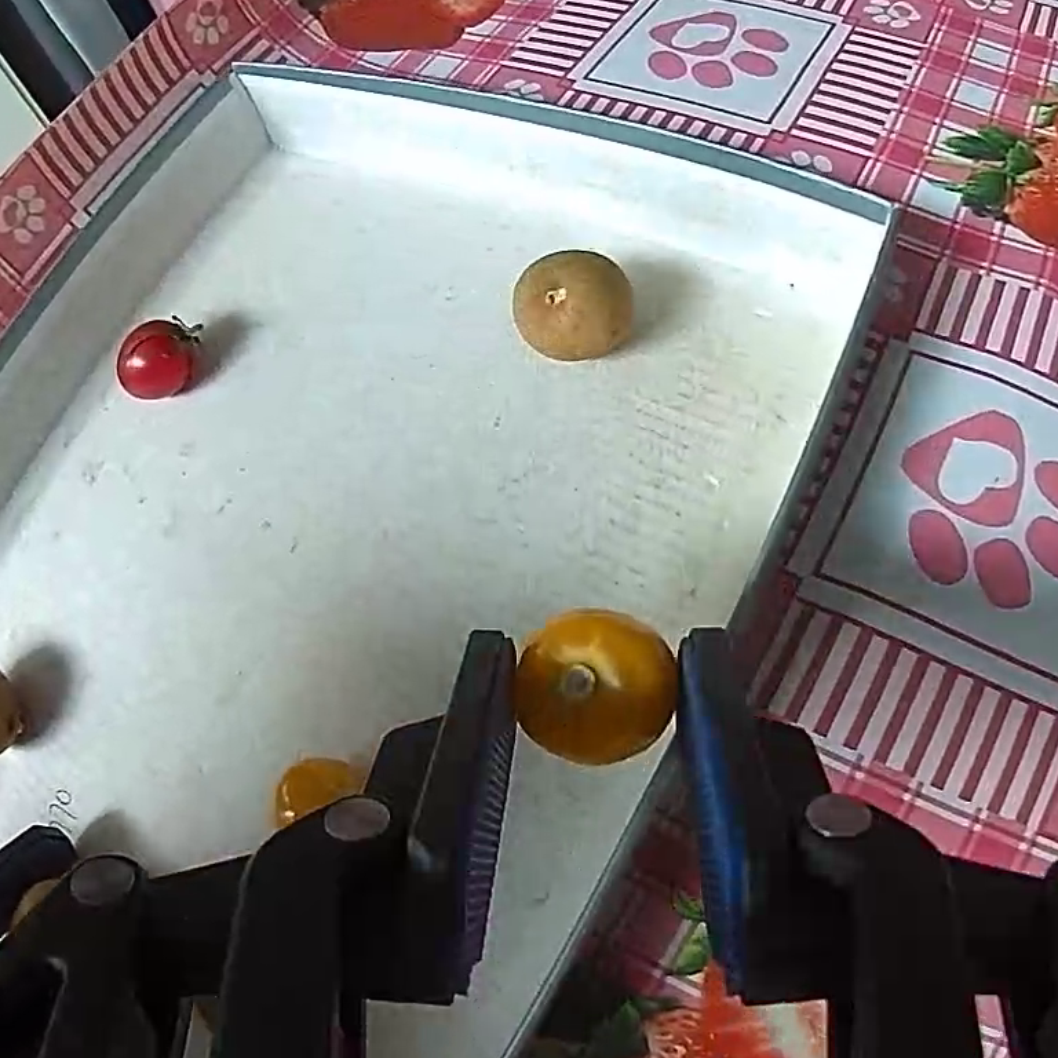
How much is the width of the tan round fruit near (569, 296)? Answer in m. About 0.028 m.
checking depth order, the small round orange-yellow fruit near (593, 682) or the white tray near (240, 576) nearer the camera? The small round orange-yellow fruit.
